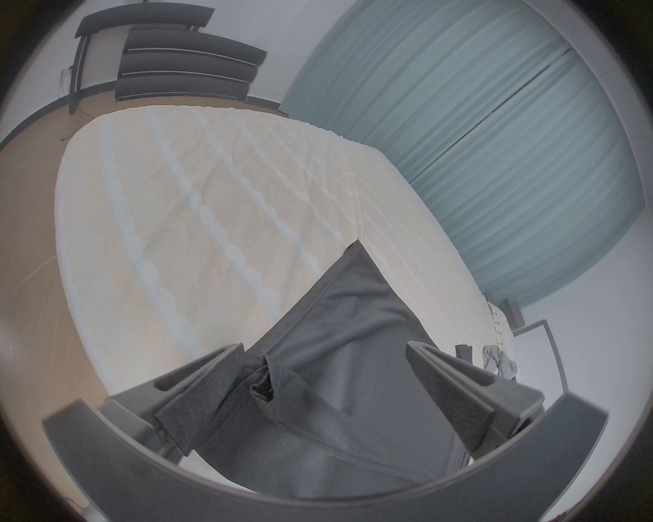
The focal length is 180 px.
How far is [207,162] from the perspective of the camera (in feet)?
0.629

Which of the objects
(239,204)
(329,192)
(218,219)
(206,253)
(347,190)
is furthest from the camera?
(347,190)

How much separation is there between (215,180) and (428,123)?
1.651 m

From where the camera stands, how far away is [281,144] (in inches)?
12.94

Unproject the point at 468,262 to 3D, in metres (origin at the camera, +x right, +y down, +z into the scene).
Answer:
(1.287, 0.015, 1.323)

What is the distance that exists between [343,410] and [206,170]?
31.9 centimetres

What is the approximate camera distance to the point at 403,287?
33.4 centimetres

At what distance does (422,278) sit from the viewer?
41.5 centimetres

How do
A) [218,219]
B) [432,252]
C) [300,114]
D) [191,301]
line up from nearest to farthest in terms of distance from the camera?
[191,301]
[218,219]
[432,252]
[300,114]

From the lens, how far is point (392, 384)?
0.194 meters

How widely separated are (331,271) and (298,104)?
2369 millimetres

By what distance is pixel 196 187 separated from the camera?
168mm

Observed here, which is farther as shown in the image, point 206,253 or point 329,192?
point 329,192

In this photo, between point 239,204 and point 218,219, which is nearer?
point 218,219

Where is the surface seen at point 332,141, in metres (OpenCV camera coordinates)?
(0.024, -0.420, 0.546)

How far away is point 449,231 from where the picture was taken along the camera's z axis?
4.311 ft

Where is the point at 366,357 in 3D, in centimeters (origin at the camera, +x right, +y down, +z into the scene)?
(4.9, 11.4, 19.1)

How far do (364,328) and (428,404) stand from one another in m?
0.194

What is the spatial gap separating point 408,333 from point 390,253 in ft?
0.559

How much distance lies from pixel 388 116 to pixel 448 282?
1493 millimetres

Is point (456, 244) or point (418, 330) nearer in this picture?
point (418, 330)

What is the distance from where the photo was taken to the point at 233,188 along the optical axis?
7.93 inches

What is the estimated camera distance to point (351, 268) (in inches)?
9.80
